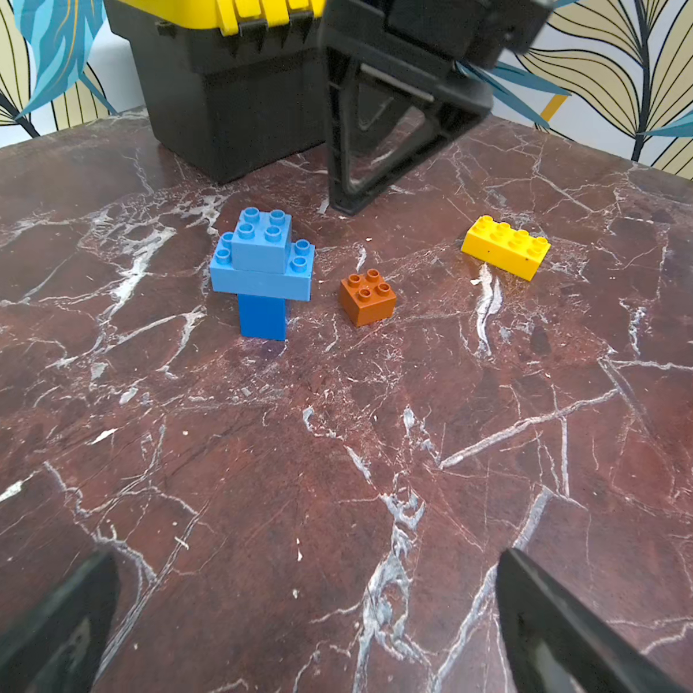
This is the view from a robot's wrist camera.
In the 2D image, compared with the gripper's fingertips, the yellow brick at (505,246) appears higher.
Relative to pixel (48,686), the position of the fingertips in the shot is higher.
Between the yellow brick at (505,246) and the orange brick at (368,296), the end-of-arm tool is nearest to the orange brick.
